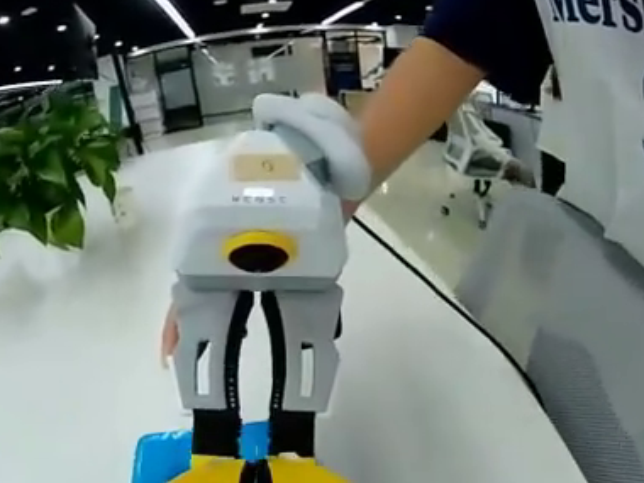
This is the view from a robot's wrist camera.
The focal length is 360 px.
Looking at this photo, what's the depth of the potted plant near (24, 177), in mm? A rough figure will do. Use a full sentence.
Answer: The camera is separated from the potted plant near (24, 177) by 383 millimeters.
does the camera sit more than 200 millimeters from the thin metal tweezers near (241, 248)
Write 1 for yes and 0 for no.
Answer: No thin metal tweezers in view, so I can't say.
